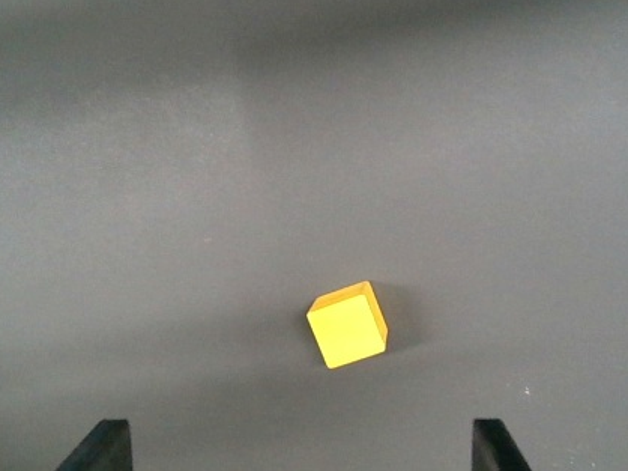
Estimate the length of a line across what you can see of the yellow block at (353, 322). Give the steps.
Physical span ≈ 5.6 cm
Edges: (315, 336), (380, 314)
Span in pixels = √((380 − 315)² + (336 − 314)²) = 69 px
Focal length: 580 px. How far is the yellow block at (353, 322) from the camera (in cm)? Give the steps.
Depth = focal length × physical span / span in pixels = 580 × 5.6 / 69 = 47.1 cm
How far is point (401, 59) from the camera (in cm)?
47.9
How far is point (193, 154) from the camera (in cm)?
51.5
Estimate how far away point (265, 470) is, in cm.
55.0
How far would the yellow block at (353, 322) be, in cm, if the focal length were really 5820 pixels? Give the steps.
Depth = focal length × physical span / span in pixels = 5820 × 5.6 / 69 = 472.3 cm
